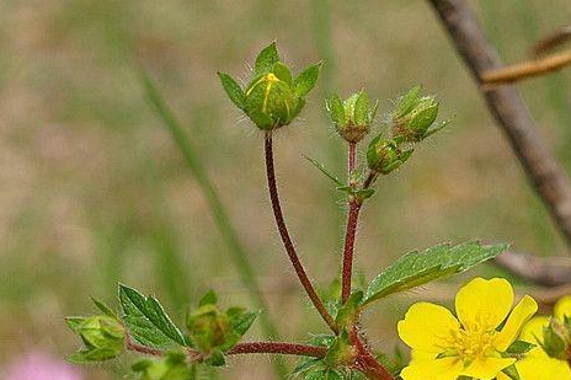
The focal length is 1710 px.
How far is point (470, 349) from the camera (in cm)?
17.3
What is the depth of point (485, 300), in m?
0.178
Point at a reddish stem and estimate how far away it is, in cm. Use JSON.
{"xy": [287, 237], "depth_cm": 17.2}
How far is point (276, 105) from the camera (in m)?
0.166
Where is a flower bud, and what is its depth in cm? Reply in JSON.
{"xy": [272, 90], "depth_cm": 16.6}
